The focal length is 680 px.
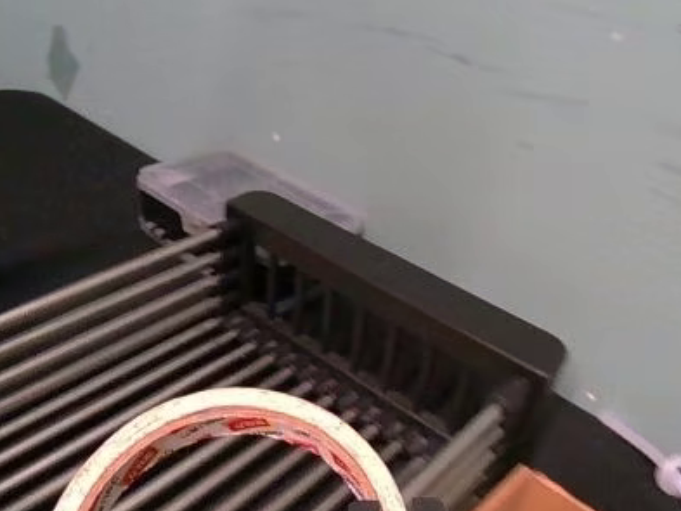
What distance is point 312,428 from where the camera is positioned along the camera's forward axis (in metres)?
0.18

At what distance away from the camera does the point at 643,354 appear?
36.2 centimetres

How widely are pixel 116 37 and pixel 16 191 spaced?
0.18 m

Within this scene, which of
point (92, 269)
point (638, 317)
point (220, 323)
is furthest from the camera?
point (92, 269)

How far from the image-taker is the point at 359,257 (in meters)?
0.36

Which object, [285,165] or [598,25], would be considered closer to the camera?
[598,25]

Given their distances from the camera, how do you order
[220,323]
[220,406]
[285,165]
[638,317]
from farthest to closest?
[285,165], [220,323], [638,317], [220,406]

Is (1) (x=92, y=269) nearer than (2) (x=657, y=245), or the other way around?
(2) (x=657, y=245)

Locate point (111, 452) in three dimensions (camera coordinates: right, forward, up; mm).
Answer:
(-61, 182, -53)

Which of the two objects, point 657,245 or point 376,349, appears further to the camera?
point 376,349

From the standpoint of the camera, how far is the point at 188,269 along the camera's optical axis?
39.5 centimetres

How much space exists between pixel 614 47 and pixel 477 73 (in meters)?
0.08

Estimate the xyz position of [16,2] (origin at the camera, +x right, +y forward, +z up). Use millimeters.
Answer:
(-361, 798, 281)

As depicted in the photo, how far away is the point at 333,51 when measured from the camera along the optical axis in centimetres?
46.5

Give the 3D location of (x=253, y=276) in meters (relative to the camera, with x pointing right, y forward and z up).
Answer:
(-0.053, 0.428, -0.014)

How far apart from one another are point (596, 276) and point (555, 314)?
39 millimetres

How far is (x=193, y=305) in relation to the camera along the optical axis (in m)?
0.41

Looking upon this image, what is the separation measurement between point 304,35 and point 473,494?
0.33 m

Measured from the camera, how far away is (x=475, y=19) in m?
0.38

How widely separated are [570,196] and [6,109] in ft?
2.06

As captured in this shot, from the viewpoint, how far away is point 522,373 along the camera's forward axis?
0.30m

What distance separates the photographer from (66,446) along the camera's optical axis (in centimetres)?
33.4

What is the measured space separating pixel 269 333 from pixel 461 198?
0.475 feet
